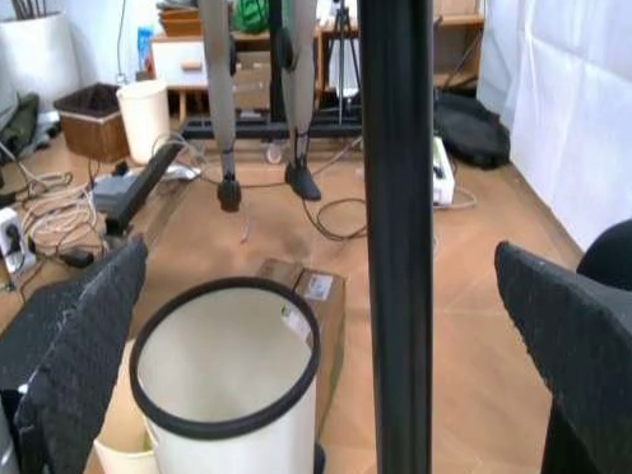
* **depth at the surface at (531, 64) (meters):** 1.62
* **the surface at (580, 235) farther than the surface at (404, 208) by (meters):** 1.03
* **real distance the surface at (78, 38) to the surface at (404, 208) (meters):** 2.99
